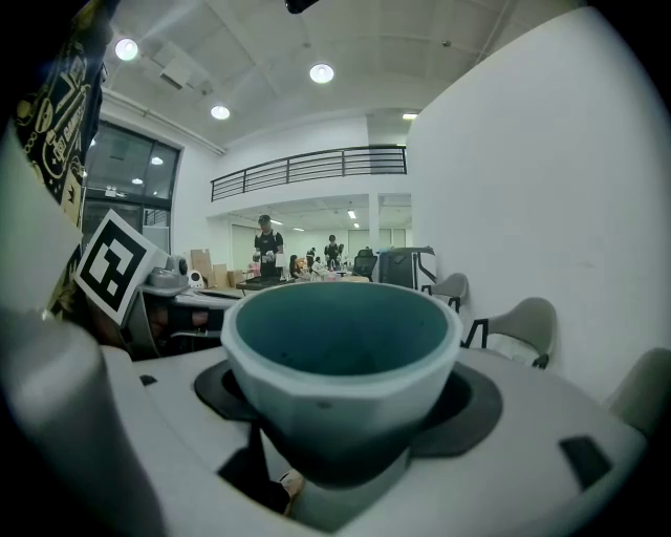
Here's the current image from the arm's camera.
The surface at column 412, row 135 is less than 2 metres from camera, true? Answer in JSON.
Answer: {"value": false}
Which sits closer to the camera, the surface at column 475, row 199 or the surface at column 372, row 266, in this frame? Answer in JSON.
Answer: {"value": "surface at column 475, row 199"}
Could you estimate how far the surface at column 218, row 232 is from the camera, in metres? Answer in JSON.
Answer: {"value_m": 5.09}
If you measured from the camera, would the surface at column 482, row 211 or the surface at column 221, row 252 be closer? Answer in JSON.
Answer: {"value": "surface at column 482, row 211"}
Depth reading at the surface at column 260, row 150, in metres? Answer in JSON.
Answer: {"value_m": 4.03}
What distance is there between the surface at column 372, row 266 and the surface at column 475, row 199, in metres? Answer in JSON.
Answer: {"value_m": 1.97}
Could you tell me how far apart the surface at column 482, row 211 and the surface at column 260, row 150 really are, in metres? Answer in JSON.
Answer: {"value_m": 5.71}
